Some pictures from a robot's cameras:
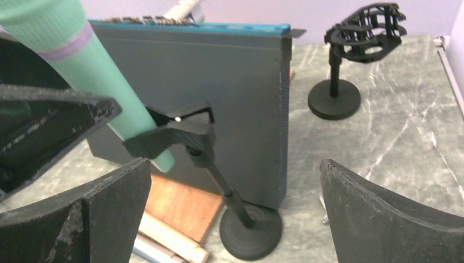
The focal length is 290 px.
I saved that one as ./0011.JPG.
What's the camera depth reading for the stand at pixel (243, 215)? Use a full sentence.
Along the camera's viewing axis, the stand at pixel (243, 215) is 44.7 cm out.
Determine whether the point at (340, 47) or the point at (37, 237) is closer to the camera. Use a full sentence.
Between the point at (340, 47) and the point at (37, 237), the lens is nearest to the point at (37, 237).
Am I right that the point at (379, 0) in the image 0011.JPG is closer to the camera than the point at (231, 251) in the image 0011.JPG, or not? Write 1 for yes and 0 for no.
0
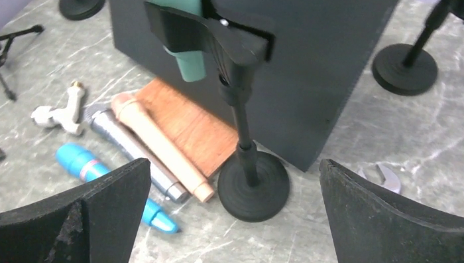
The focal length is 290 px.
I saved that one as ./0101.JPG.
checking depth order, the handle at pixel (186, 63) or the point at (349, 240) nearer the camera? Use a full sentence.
In this photo, of the handle at pixel (186, 63) and the point at (349, 240), the one closer to the camera is the point at (349, 240).
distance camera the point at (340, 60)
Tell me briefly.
The point at (340, 60) sits 30.0 cm from the camera.
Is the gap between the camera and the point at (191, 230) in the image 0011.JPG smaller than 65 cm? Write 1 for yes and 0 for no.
1
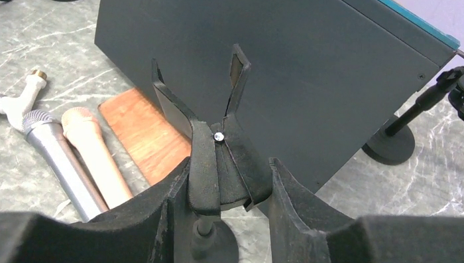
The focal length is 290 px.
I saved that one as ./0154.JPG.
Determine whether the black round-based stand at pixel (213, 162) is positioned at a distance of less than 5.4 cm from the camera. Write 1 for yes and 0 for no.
0
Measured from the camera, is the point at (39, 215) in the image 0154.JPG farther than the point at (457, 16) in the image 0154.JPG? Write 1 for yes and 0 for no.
0
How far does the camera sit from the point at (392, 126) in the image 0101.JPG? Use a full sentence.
From the lens, the point at (392, 126) in the image 0101.JPG is about 46.2 cm away.
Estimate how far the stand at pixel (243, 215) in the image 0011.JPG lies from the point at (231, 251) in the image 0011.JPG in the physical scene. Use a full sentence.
The point at (231, 251) in the image 0011.JPG and the stand at pixel (243, 215) in the image 0011.JPG sit about 8.1 cm from each other.
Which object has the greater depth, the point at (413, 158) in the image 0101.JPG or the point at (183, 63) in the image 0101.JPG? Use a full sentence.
Out of the point at (413, 158) in the image 0101.JPG and the point at (183, 63) in the image 0101.JPG, the one further from the camera is the point at (413, 158) in the image 0101.JPG.
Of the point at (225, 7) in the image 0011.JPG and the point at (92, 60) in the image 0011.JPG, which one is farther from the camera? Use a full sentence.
Comparing the point at (92, 60) in the image 0011.JPG with the point at (225, 7) in the image 0011.JPG, the object at greater depth is the point at (225, 7) in the image 0011.JPG.
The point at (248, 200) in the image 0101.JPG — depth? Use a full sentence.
The z-distance from the camera to the point at (248, 200) in the image 0101.JPG is 42.3 cm.
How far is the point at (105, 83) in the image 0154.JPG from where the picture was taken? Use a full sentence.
The point at (105, 83) in the image 0154.JPG is at a depth of 51.3 cm.
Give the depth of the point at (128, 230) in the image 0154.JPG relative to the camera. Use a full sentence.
The depth at the point at (128, 230) in the image 0154.JPG is 5.9 cm.
